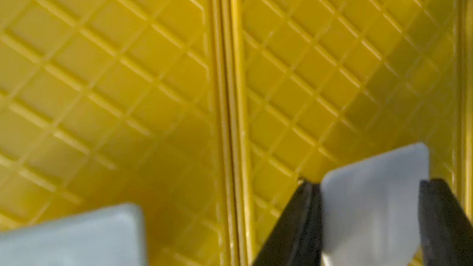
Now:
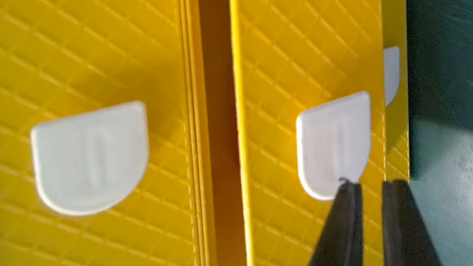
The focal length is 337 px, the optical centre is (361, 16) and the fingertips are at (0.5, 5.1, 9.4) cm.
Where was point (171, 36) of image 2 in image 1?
[198, 82]
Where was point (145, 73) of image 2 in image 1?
[152, 147]
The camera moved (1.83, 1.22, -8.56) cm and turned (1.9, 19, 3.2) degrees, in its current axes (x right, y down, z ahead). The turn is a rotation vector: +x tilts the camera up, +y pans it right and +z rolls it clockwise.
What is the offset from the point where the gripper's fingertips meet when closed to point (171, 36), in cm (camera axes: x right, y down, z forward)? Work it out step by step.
Match in image 1: (198, 82)
Lens distortion: small
Corrected for the turn = (198, 82) rotated by (-1.9, -19, -3.2) degrees = (30, 128)
Shift in x = 30 - 171 = -141 px
Pixels from centre = 30 - 361 = -331 px
Depth = (focal length * move right - pixels from centre * move ahead) / shift = (337 * 1.83 - (-331) * (-8.56)) / (-141) = (616.71 - 2833.36) / (-141) = -2216.65 / (-141) = 15.7 cm
Right of the camera = (x - centre x) * depth / focal length = (171 - 361) * 15.7 / 337 = -8.9 cm
Down from the camera = (y - centre y) * depth / focal length = (36 - 16) * 15.7 / 337 = 0.9 cm
Offset = (right, down, depth) - fingertips = (-8.9, 0.9, 15.7) - (0.5, 5.1, 9.4) = (-9.4, -4.2, 6.3) cm
If I closed now, would that point be between the fingertips? no
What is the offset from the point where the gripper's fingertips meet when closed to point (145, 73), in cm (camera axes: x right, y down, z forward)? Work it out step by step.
Match in image 1: (152, 147)
Lens distortion: small
Corrected for the turn = (152, 147) rotated by (-1.9, -19, -3.2) degrees = (-46, 227)
Shift in x = -46 - 145 = -191 px
Pixels from centre = -46 - 361 = -407 px
Depth = (focal length * move right - pixels from centre * move ahead) / shift = (337 * 1.83 - (-407) * (-8.56)) / (-191) = (616.71 - 3483.92) / (-191) = -2867.21 / (-191) = 15.0 cm
Right of the camera = (x - centre x) * depth / focal length = (145 - 361) * 15.0 / 337 = -9.6 cm
Down from the camera = (y - centre y) * depth / focal length = (73 - 16) * 15.0 / 337 = 2.5 cm
Offset = (right, down, depth) - fingertips = (-9.6, 2.5, 15.0) - (0.5, 5.1, 9.4) = (-10.1, -2.6, 5.6) cm
If I closed now, would that point be between the fingertips? no
